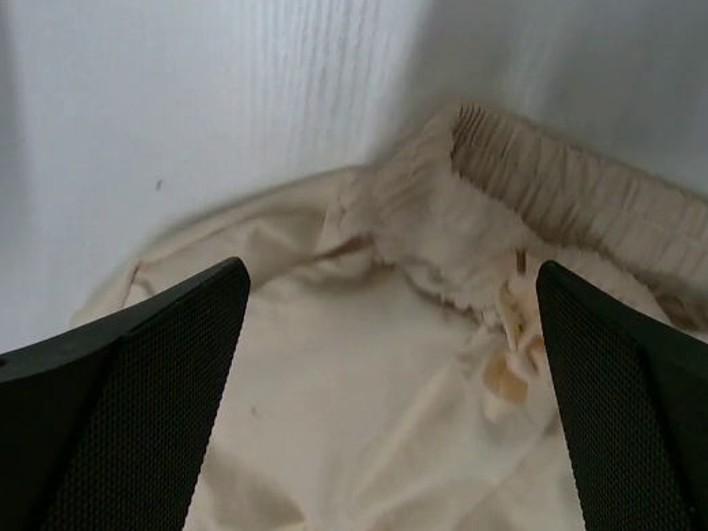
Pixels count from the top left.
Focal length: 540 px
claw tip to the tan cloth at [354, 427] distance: 12.7 cm.
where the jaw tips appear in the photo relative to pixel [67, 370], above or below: Above.
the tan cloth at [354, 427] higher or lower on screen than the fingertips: Lower.
